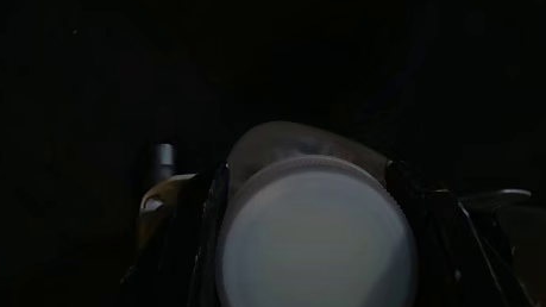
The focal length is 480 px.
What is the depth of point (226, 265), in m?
0.081
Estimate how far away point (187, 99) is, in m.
0.546
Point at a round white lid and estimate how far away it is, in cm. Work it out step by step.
Pixel: (315, 268)
Edge pixels: (219, 261), (414, 261)
Apparent size = 414 − 219 = 195 px
Real size ≈ 3.4 cm
Distance from the camera = focal length × real size ÷ apparent size = 480 × 3.4 ÷ 195 = 8.4 cm
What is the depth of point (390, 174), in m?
0.100
